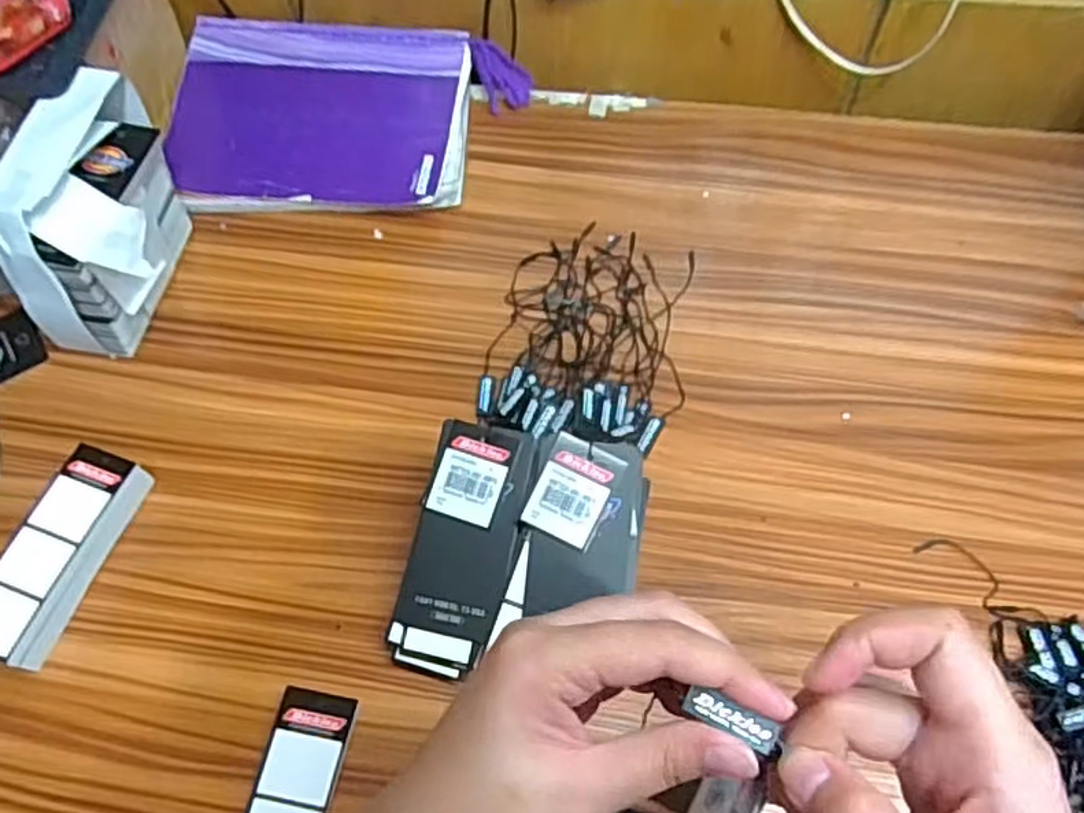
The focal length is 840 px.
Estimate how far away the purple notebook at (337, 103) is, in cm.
58.6
